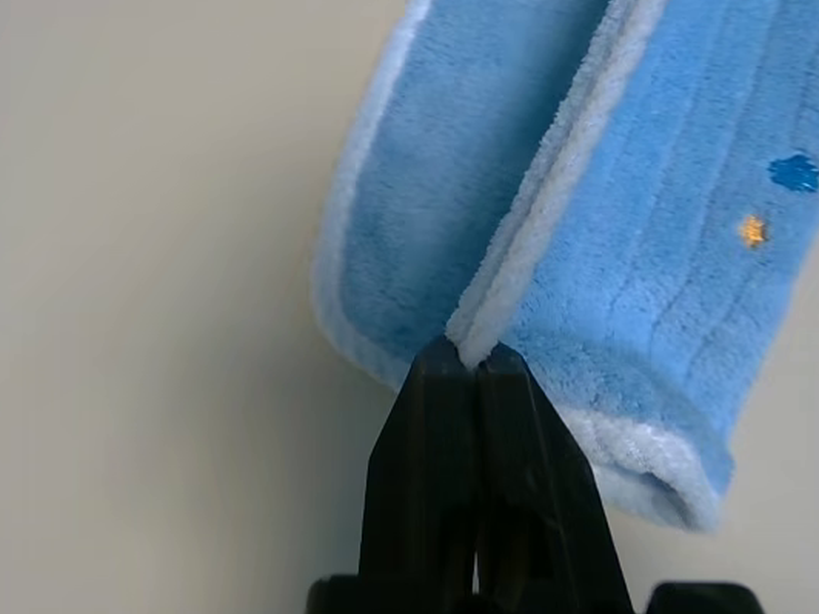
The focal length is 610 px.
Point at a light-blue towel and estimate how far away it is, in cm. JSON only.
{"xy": [707, 63], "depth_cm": 14.3}
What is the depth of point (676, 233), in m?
0.140
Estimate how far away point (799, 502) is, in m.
0.153
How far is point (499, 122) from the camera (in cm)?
15.1
